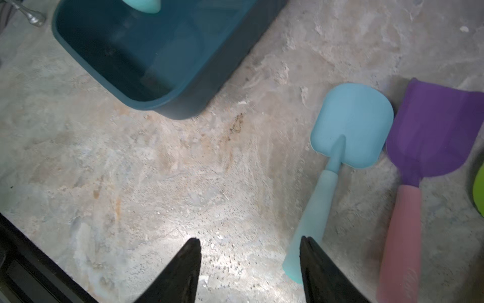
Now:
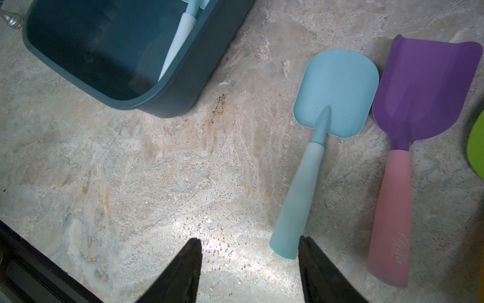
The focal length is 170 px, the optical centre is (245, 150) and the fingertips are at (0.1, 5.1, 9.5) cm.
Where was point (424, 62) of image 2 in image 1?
[436, 106]
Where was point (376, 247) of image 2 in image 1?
[385, 276]
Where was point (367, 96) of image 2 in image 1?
[381, 130]
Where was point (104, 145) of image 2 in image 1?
[119, 151]
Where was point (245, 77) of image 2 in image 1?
[264, 99]
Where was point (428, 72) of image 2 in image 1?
[439, 115]
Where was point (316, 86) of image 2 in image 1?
[333, 116]
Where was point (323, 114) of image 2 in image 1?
[338, 143]
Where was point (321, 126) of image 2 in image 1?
[336, 154]
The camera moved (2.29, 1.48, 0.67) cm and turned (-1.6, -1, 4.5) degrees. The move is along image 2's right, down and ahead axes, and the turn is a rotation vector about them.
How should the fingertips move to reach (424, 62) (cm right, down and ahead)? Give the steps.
In image 1: (436, 106)
Lens distortion: small, but non-square pixels can throw off triangulation
Depth by eye ≈ 15.9 cm
Right of the camera ≈ 16.9 cm
Down from the camera ≈ -7.7 cm
Offset = (right, down, depth) − fingertips = (16.9, -7.7, 15.9) − (0.1, 5.1, 9.5) = (16.8, -12.8, 6.4) cm
Between the fingers? no
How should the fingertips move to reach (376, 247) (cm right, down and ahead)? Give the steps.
In image 1: (385, 276)
Lens distortion: small
Corrected for the turn = (385, 276) rotated by (1.6, 1, -4.5) degrees = (397, 259)
Parallax in x = 397 − 376 = 21 px
Pixels from centre = 397 − 245 = 152 px
Depth = (focal length × move right − pixels from centre × move ahead) ÷ parallax = (170 × 2.29 − 152 × 0.67) ÷ 21 = (389.3 − 101.84) ÷ 21 = 287.46 ÷ 21 = 13.7 cm
Right of the camera ≈ 10.6 cm
Down from the camera ≈ 7.3 cm
Offset = (right, down, depth) − fingertips = (10.6, 7.3, 13.7) − (0.1, 5.1, 9.5) = (10.5, 2.2, 4.2) cm
Between the fingers? no
